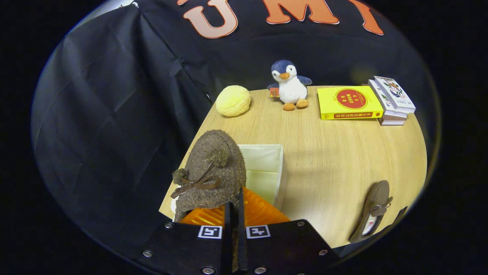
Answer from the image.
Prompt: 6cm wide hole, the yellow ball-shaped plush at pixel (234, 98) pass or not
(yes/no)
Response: no

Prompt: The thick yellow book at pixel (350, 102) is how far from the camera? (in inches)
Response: 15.0in

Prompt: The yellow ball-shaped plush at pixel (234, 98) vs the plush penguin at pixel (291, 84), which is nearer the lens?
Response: the plush penguin

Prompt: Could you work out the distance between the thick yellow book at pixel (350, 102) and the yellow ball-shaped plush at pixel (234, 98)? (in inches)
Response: 18.8in

